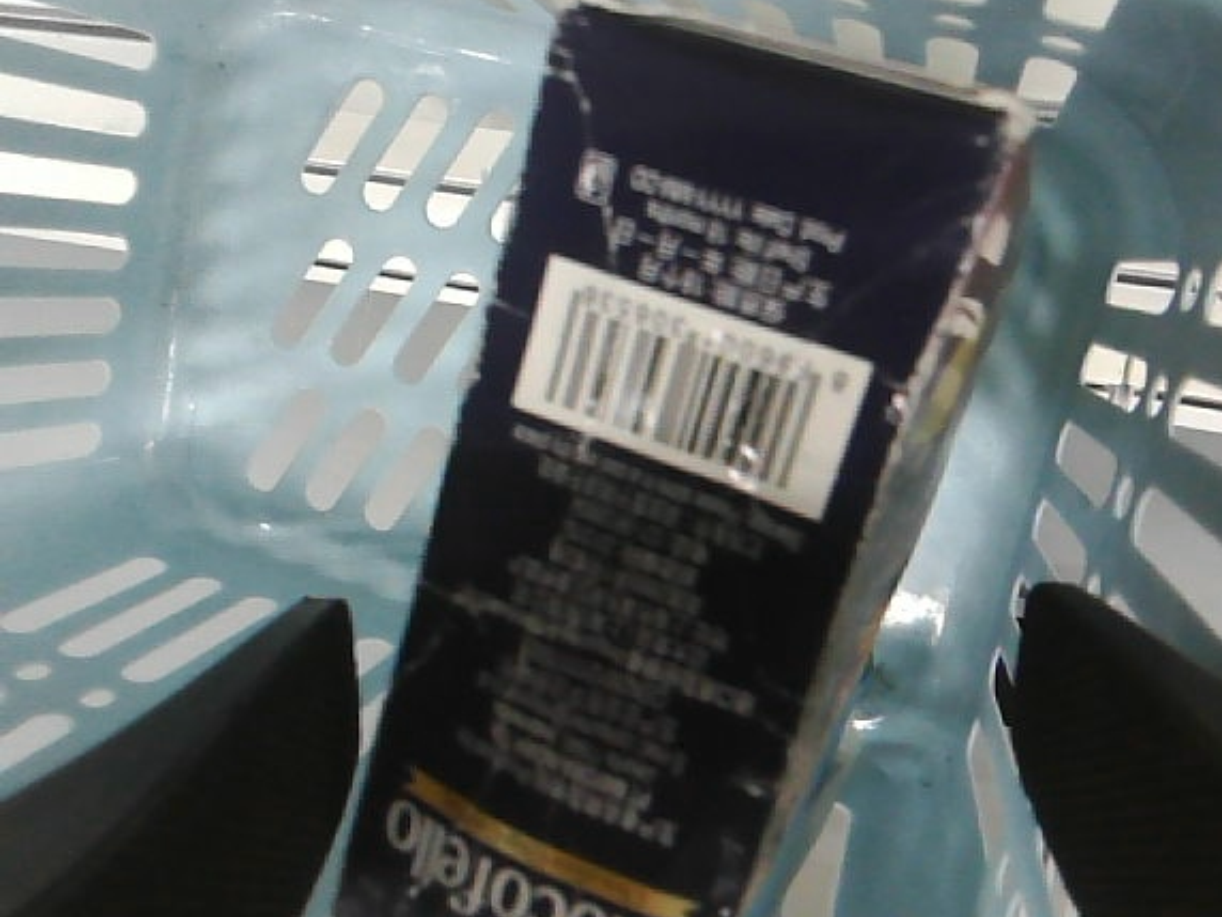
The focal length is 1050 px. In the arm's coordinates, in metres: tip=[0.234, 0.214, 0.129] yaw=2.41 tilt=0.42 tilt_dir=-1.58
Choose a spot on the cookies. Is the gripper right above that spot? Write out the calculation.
Cookies: pixel (706, 503)
Spot straight below the gripper: (684, 668)
Offset right in the image ~ 0.007 m
Offset up in the image ~ 0.022 m
Image right, in the arm's axes = (cos(yaw), sin(yaw)) = (cos(2.41), sin(2.41)) = (-0.744, 0.668)
Image up, in the arm's axes = (-sin(yaw), cos(yaw)) = (-0.668, -0.744)
Move = offset right * image right + offset up * image up = 0.007 * (-0.744, 0.668) + 0.022 * (-0.668, -0.744) = (-0.020, -0.012) m
New position = tip + move = (0.234, 0.214) + (-0.020, -0.012) = (0.214, 0.202) m
Length of the move = sqrt((-0.020)**2 + (-0.012)**2) = 0.023 m
Lined up (within 0.02 m)? 0.023 >= 0.02, so no
